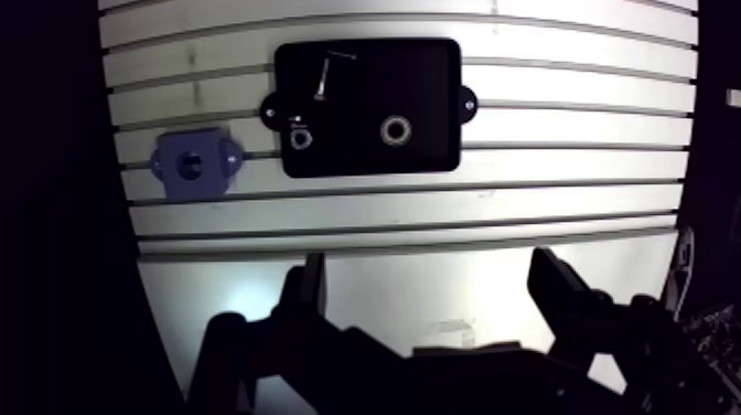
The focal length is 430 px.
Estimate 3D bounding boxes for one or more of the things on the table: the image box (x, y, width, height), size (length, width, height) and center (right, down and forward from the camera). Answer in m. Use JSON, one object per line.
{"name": "purple plastic block", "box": [150, 129, 93, 72], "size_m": [0.117, 0.078, 0.023], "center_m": [-0.206, -0.052, 0.463]}

